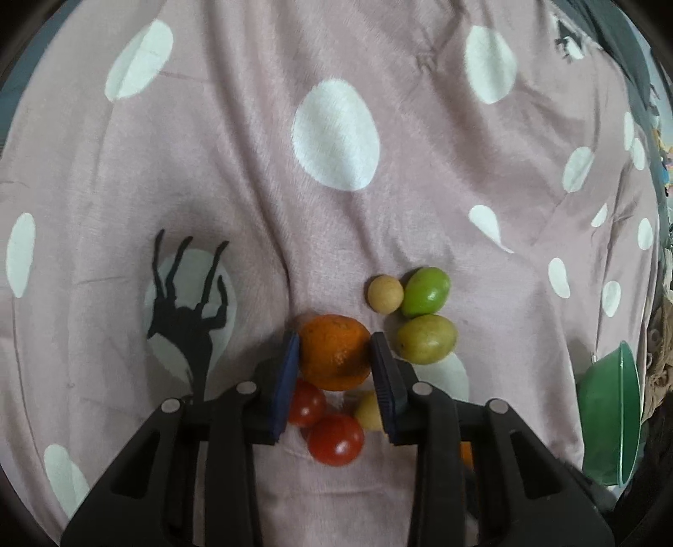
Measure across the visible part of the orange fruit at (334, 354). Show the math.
Real size ≈ 3.7 cm
Edge pixels: (334, 314), (334, 391)
Size in the image = 391 − 314 = 77 px
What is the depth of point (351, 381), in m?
0.113
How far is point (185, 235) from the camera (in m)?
0.115
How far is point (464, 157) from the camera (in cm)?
20.0
